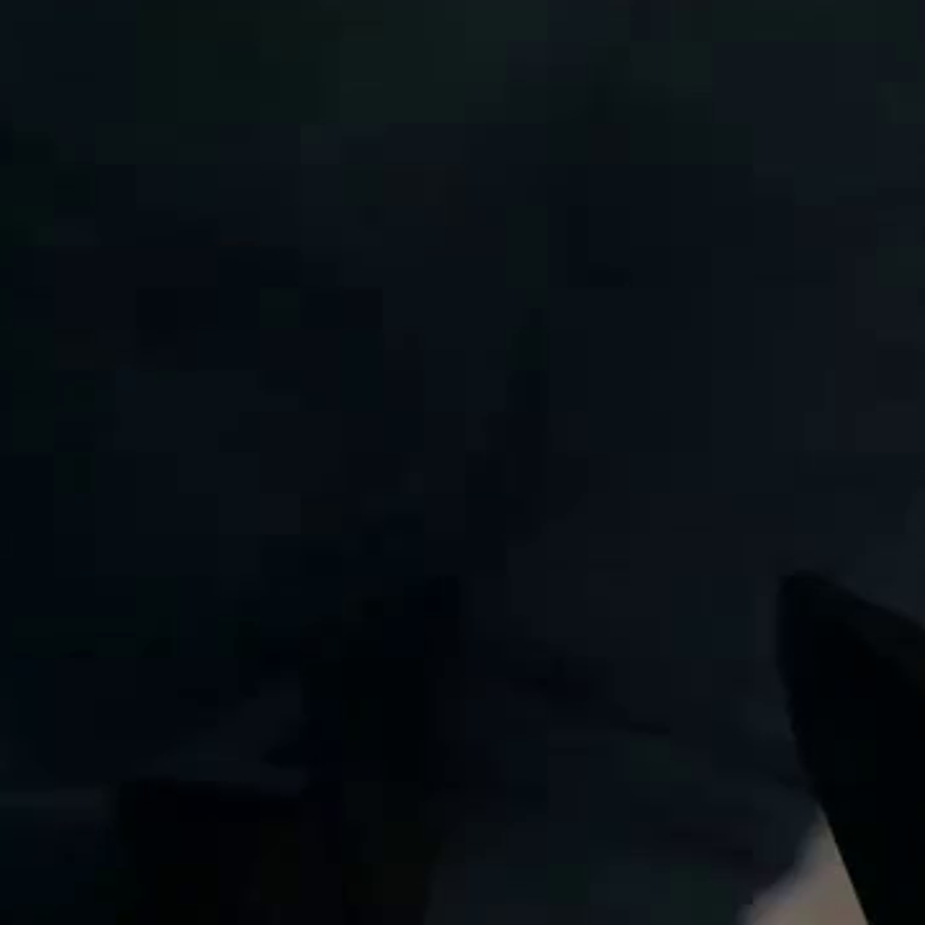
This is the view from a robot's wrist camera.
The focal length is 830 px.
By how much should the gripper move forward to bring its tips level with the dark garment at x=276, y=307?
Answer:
Still 40 millimeters.
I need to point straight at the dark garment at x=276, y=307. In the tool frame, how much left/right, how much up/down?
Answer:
It's 56 millimeters to the left and 34 millimeters up.
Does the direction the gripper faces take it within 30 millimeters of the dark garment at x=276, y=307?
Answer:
No
